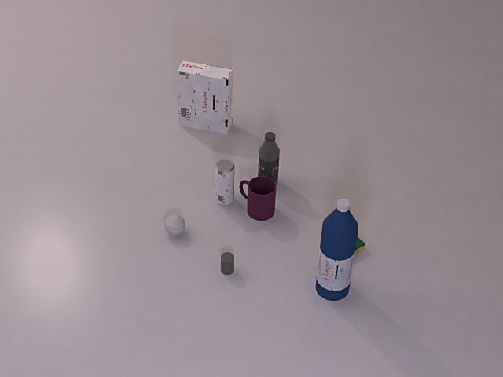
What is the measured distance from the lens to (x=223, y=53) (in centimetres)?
316.9

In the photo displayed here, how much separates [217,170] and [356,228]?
48.2 cm

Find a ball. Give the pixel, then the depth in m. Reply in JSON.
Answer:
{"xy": [174, 225], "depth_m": 2.509}

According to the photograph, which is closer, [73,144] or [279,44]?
[73,144]

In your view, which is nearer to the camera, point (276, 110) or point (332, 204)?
point (332, 204)

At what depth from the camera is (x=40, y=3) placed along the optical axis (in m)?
3.360

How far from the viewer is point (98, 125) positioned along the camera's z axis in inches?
113.26

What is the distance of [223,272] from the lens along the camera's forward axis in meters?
2.446

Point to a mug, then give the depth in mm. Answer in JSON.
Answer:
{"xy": [260, 197], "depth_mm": 2534}

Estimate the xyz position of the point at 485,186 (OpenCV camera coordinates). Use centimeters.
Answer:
(68.4, -0.6, 272.2)

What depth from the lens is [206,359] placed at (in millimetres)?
2254

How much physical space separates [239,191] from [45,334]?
2.312ft

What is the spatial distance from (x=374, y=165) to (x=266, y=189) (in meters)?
0.371

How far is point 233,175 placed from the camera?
8.431 feet

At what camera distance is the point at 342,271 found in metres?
2.319

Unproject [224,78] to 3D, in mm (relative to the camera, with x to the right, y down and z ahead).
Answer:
(-79, -323, 2722)

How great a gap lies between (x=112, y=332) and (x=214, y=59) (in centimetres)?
117.4

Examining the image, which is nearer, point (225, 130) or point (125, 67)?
point (225, 130)

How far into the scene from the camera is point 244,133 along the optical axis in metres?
2.868
